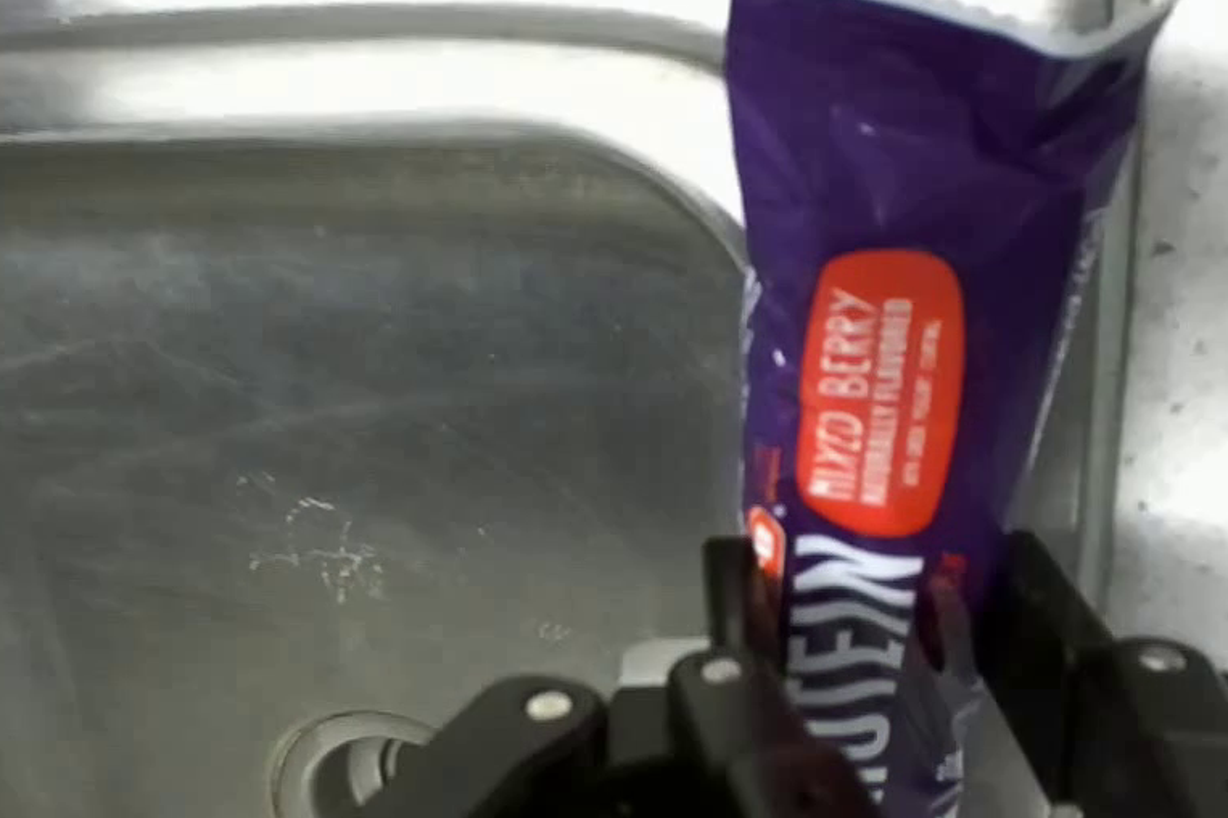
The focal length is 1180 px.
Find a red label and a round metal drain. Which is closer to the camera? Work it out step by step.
Red label: pixel (881, 380), depth ≈ 13.8 cm
Round metal drain: pixel (337, 756), depth ≈ 45.4 cm
Comparison: 13.8 < 45.4
Answer: red label
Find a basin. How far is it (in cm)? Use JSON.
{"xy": [179, 321], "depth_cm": 36.7}
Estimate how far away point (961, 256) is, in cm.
12.9
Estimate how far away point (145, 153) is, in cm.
33.9
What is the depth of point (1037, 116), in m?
0.12
